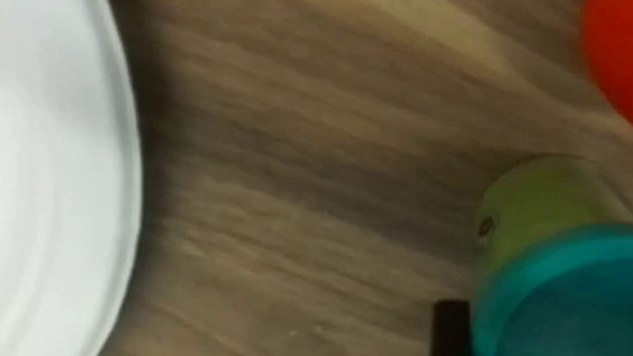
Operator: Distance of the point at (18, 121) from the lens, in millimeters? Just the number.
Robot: 185
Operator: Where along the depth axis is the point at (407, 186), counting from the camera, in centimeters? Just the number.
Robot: 18.9
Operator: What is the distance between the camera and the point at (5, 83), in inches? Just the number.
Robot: 7.2
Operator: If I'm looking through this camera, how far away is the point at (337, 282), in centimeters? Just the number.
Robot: 20.1
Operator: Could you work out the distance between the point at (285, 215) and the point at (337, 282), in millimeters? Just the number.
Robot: 22
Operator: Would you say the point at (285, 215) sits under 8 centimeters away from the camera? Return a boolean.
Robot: False
